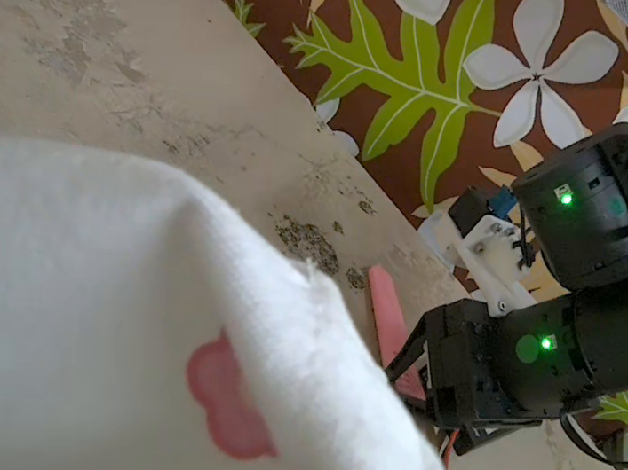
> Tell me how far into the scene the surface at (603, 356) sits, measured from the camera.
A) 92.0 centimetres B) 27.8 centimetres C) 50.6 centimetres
B)
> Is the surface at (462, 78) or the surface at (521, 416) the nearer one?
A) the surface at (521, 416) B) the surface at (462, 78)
A)
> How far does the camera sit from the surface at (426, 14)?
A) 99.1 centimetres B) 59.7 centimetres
B)
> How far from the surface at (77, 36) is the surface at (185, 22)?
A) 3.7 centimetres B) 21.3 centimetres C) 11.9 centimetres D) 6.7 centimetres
C)
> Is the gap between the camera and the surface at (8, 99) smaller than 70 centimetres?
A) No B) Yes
B)
